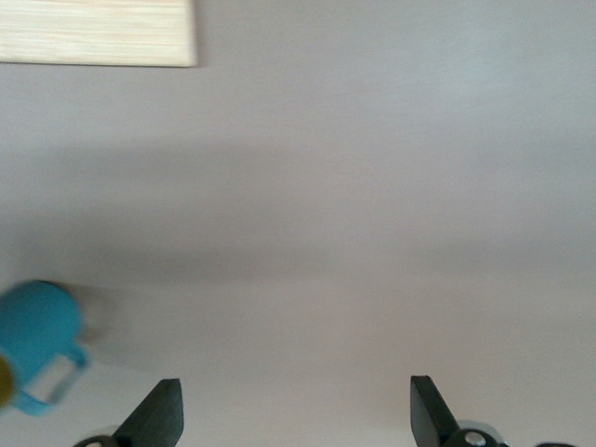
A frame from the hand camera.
Input: I need the approach-axis distance from the fingertips to the cup. (Unit: centimeters)
Output: Roughly 17.3cm ahead of the tips.
Input: How far apart are the fingertips and the small teal handle? (Unit: centimeters)
Output: I'd put it at 30.8cm.
Input: How far left or right of the fingertips is the cup? (Unit: centimeters)
Output: My estimate is 23.4cm left.
